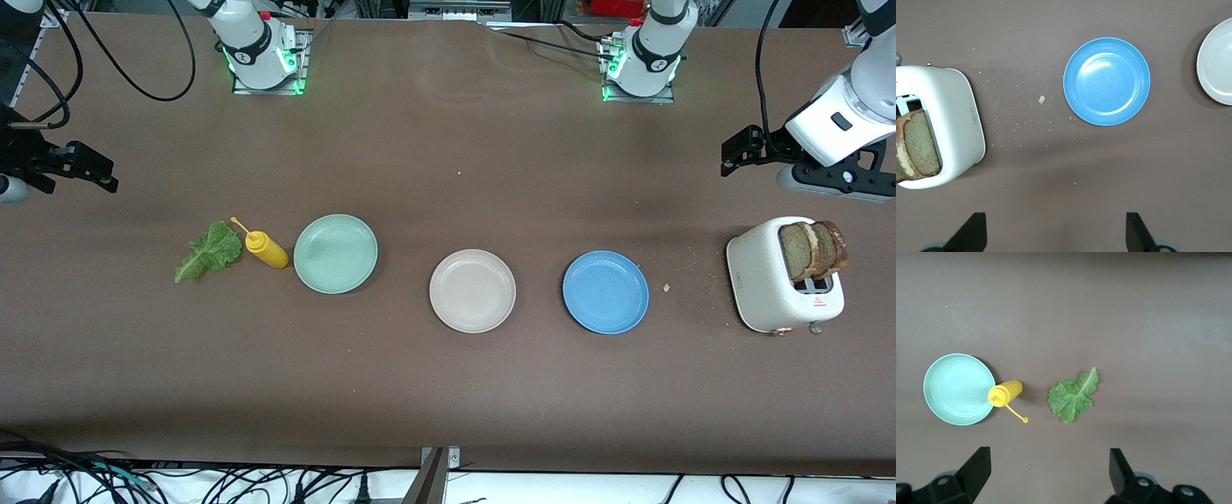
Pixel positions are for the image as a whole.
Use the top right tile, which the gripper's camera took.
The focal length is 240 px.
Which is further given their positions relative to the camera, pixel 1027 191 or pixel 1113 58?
pixel 1027 191

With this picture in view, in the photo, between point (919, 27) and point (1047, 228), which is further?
point (1047, 228)

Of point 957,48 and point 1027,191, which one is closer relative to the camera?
point 957,48

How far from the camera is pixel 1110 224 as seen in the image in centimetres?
61.7

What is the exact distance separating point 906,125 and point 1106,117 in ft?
1.287

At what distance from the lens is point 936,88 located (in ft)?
1.386

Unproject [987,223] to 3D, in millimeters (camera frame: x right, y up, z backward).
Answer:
(-200, -256, -624)

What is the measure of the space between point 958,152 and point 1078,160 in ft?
0.911

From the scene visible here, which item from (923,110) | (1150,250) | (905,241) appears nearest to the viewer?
(1150,250)

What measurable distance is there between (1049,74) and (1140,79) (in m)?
0.210

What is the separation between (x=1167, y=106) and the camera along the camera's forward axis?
1.853 feet

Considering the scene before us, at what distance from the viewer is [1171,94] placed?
0.560m

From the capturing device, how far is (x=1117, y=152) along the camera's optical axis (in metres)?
0.586

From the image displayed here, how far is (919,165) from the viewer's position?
1.247 ft

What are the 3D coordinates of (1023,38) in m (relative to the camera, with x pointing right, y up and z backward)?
(-0.092, 0.201, -0.547)

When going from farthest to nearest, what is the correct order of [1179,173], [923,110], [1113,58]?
[1179,173] > [1113,58] > [923,110]

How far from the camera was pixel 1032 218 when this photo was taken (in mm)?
619

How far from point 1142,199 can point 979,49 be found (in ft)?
1.786

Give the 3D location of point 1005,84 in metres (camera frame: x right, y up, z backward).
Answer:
(-0.138, 0.099, -0.564)

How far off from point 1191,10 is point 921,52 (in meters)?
0.628

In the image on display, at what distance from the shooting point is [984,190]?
60.8 centimetres

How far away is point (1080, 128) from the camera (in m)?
0.578

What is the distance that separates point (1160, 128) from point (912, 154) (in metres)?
0.513
